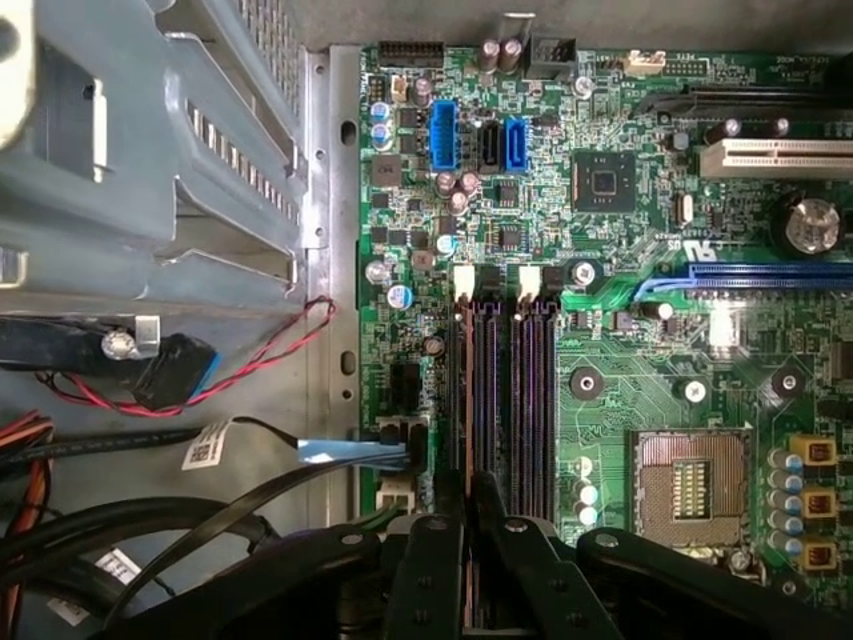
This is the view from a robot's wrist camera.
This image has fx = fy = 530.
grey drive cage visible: yes
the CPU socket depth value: 0.189 m
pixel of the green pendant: not in frame
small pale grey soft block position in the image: no small pale grey soft block in this image
